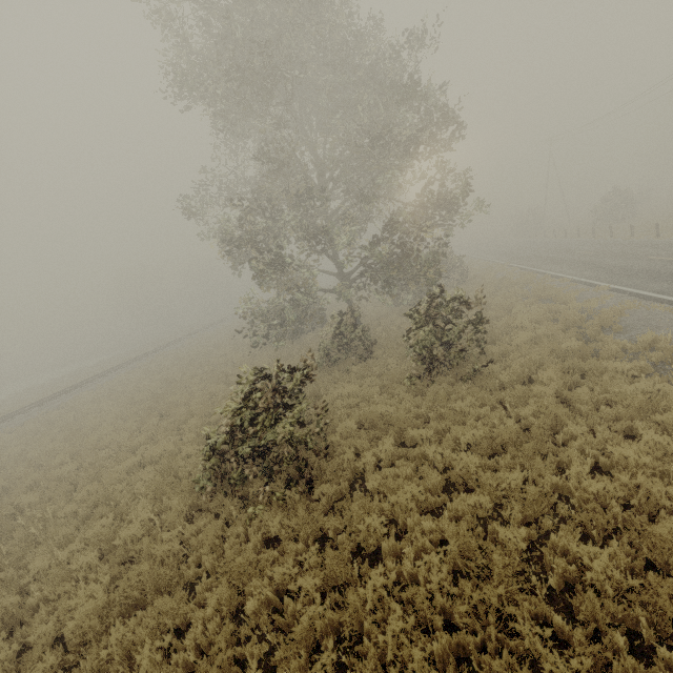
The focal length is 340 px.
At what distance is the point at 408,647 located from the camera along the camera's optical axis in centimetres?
435

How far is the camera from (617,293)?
1468cm

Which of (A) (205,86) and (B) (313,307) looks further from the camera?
(B) (313,307)

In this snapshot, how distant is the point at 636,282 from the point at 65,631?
21373 millimetres

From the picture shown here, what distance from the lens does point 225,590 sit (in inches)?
219

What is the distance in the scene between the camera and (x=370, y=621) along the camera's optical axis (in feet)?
14.8

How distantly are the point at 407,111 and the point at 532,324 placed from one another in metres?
10.8

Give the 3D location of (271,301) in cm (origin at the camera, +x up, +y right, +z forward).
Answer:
(205, -377, 1962)

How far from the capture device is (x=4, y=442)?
1852cm

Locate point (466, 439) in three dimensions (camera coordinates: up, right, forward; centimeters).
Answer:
(-230, 291, 754)

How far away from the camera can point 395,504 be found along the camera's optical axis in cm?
641

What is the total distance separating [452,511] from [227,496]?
5.05 metres

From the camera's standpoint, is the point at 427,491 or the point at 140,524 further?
the point at 140,524

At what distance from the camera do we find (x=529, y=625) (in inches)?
157

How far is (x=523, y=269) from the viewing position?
2553cm

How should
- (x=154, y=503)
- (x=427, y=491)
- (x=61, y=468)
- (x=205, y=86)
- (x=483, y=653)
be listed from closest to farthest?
(x=483, y=653)
(x=427, y=491)
(x=154, y=503)
(x=61, y=468)
(x=205, y=86)

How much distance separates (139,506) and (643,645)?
1020cm

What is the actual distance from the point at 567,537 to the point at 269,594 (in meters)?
4.69

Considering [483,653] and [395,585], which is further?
[395,585]

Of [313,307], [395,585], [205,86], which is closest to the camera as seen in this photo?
[395,585]

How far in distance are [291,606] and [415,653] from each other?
1976 mm

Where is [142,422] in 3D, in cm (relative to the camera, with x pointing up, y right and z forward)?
(-399, -904, 1568)
